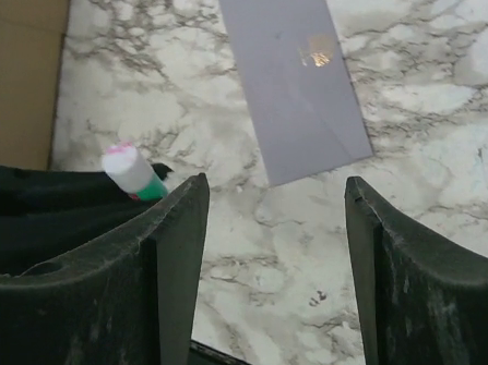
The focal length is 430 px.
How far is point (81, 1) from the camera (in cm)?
55.4
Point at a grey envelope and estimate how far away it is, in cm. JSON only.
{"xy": [295, 78], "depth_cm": 41.9}
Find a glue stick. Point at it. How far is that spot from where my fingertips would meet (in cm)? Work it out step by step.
Where the fingertips would meet: at (275, 187), depth ≈ 14.9 cm
Glue stick: at (126, 166), depth ≈ 21.9 cm
Forward = object depth - fingertip depth = 21.9 - 14.9 = 7.0 cm
Right of the fingertips ≈ -7.9 cm
Down from the fingertips ≈ -0.2 cm
Total distance = √(forward² + right² + down²) = √(7.0² + (-7.9)² + (-0.2)²) = 10.6 cm
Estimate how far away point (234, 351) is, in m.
0.45
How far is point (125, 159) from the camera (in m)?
0.22
